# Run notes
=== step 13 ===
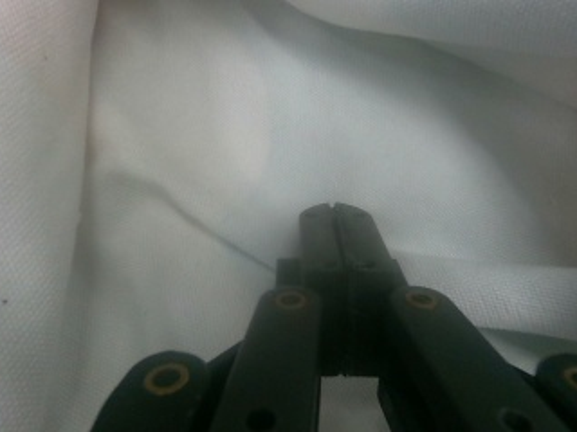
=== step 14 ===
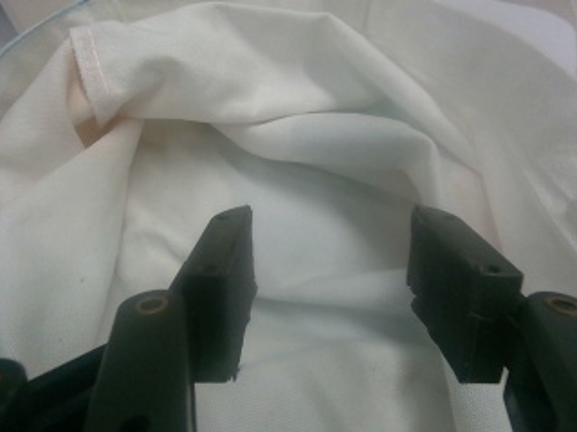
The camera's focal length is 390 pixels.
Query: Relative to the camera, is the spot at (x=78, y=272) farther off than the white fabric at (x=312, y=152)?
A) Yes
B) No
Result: B) No
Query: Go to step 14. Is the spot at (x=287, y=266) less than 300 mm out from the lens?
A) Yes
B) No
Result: A) Yes
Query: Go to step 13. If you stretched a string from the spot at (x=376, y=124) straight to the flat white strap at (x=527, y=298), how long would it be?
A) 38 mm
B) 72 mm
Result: B) 72 mm
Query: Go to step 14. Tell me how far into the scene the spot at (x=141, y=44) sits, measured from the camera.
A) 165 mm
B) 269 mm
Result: A) 165 mm
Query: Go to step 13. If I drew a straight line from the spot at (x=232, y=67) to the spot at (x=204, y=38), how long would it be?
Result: 13 mm
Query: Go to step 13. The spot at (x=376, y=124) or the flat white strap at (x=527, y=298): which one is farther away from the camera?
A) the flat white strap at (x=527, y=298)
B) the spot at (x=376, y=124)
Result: B) the spot at (x=376, y=124)
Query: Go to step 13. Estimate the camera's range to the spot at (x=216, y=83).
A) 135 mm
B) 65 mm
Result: A) 135 mm
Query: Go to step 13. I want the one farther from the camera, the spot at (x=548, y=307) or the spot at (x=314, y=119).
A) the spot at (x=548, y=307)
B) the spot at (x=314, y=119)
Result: B) the spot at (x=314, y=119)
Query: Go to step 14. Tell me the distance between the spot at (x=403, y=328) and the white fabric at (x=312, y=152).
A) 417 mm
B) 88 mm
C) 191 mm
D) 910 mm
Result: B) 88 mm
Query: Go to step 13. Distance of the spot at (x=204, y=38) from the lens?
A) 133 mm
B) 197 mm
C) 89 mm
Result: A) 133 mm
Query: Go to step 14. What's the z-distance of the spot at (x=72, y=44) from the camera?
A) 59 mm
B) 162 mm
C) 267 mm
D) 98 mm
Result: B) 162 mm
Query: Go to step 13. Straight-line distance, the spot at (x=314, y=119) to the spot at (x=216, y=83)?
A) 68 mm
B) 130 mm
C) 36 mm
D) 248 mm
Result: C) 36 mm
